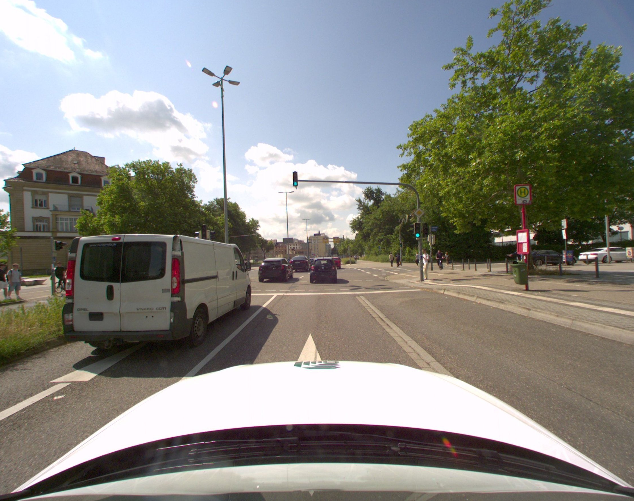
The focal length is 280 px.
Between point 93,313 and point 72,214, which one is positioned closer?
point 93,313

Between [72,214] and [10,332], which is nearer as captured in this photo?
[10,332]

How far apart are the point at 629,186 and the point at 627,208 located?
5.55 ft

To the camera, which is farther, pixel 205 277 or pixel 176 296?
pixel 205 277

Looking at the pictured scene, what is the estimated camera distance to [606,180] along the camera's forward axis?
37.8ft

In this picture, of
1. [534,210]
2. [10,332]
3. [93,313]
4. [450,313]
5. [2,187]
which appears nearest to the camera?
[93,313]

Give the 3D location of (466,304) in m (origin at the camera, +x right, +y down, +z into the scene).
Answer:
(4.19, 1.51, 7.78)

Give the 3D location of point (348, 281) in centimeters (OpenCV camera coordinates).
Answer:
(195, 191, 1703)

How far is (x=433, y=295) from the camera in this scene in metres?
9.79

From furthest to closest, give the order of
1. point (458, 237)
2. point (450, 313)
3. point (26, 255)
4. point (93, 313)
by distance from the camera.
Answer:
point (26, 255), point (458, 237), point (450, 313), point (93, 313)

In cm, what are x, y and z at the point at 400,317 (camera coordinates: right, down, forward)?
(200, 160, 663)

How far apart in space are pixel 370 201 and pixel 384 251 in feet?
84.7

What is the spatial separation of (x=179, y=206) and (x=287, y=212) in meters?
16.3

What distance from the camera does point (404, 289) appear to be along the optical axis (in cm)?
1206

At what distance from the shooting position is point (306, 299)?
10.0 meters

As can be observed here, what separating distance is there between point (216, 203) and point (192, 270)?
68.6 metres

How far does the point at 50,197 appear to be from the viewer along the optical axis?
4560 centimetres

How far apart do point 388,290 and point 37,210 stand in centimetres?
5939

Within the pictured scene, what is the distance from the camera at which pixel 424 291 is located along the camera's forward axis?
433 inches

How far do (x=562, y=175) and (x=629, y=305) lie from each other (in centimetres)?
845

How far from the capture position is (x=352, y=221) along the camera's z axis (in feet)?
240

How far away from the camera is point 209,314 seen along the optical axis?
5275 millimetres

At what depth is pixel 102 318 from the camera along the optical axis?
12.5 ft
